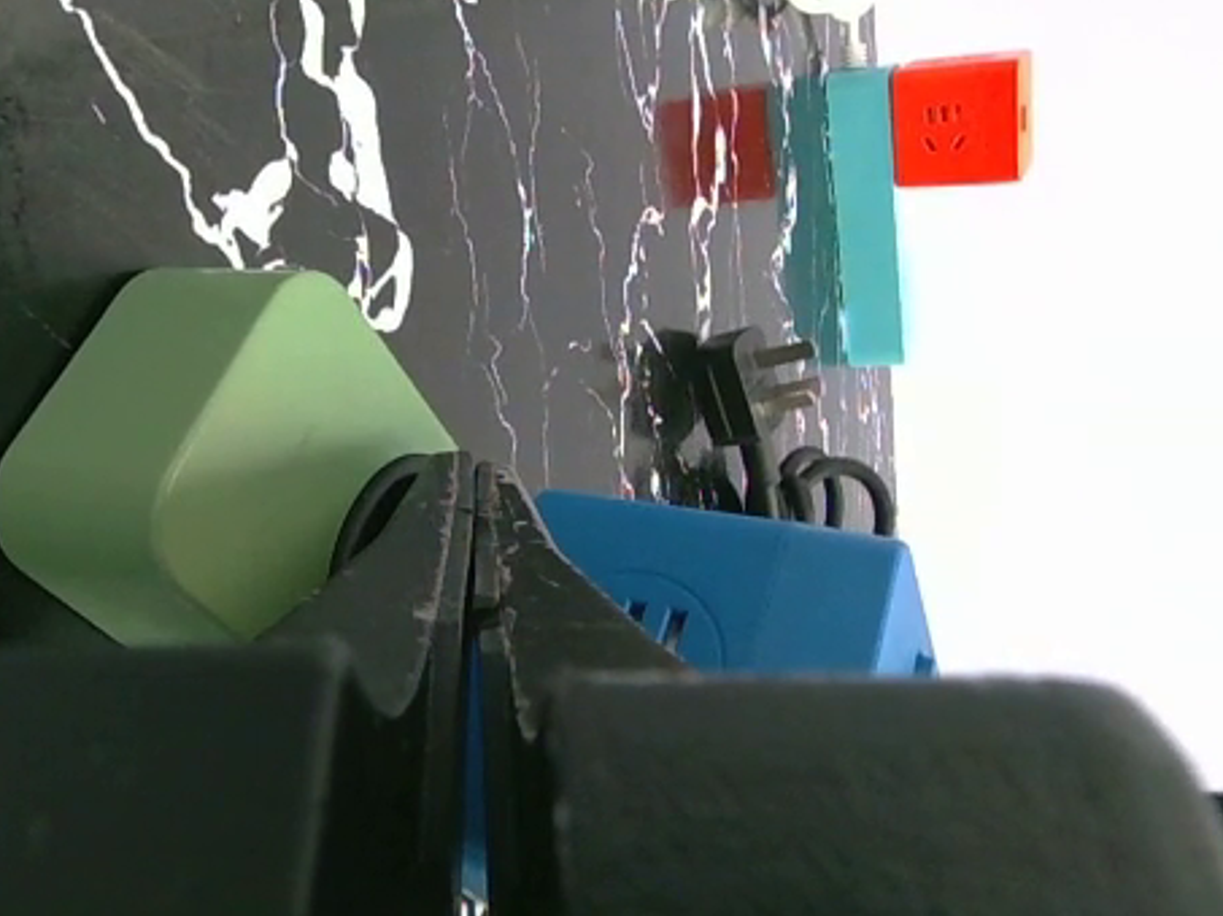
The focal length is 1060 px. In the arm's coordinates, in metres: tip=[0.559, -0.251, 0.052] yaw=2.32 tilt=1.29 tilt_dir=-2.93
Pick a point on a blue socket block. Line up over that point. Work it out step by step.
Blue socket block: at (757, 595)
Where the gripper would land: (260, 477)
Offset right in the picture: about 0.015 m
Offset up in the picture: about -0.014 m
Picture right, in the arm's axes = (cos(yaw), sin(yaw)) = (cos(2.32), sin(2.32)) = (-0.681, 0.732)
Picture up, in the arm's axes = (-sin(yaw), cos(yaw)) = (-0.732, -0.681)
Move = offset right * picture right + offset up * picture up = 0.015 * (-0.681, 0.732) + (-0.014) * (-0.732, -0.681) = (0.000, 0.021) m
New position = tip + move = (0.559, -0.251) + (0.000, 0.021) = (0.559, -0.230) m
Length of the move = sqrt(0.000^2 + 0.021^2) = 0.021 m
Lined up to begin with (within 0.02 m)? 0.021 >= 0.02, so no
